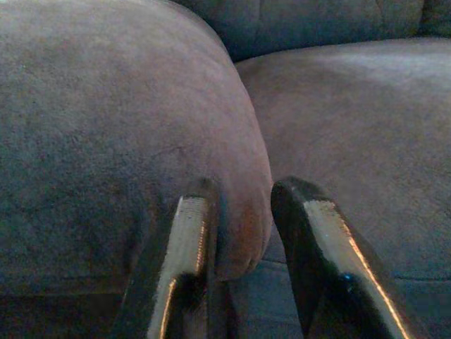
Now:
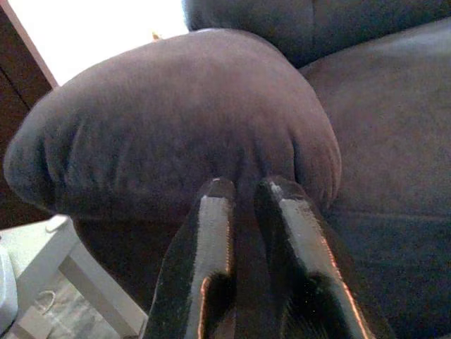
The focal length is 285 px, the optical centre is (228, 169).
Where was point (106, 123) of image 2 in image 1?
out of view
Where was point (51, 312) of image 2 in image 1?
out of view
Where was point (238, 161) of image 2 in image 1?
[131, 228]
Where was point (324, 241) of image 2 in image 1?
on the gripper
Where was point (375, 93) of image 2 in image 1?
[315, 115]
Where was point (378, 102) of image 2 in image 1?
[318, 126]
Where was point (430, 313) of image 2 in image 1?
out of view
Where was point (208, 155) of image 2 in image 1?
[83, 217]
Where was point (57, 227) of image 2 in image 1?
out of view
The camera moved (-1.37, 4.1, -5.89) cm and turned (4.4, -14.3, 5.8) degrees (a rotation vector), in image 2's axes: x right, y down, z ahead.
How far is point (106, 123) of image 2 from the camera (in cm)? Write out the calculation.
Same point in image 1: out of view, so can't triangulate
Depth ~ 19.0 cm
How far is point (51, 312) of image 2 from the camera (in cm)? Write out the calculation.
Same point in image 1: out of view, so can't triangulate
Depth ~ 86.0 cm
